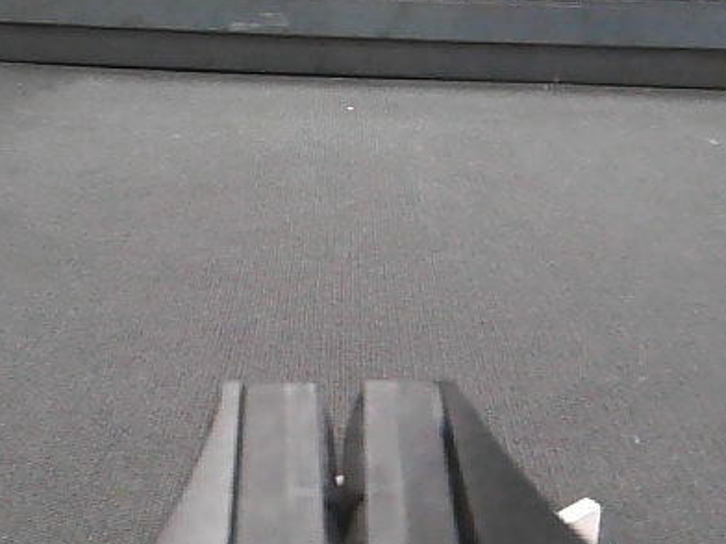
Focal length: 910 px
larger camera distance the point at (273, 95) or the point at (460, 531)	the point at (273, 95)
larger camera distance the point at (395, 263) or the point at (608, 43)	the point at (608, 43)
larger camera distance the point at (639, 182) or the point at (137, 324)	the point at (639, 182)
the point at (73, 350) camera distance	43.3 centimeters
the point at (137, 324) distance from the point at (73, 350)	3.6 centimeters
the point at (608, 43) → the point at (273, 95) length	32.9 centimeters
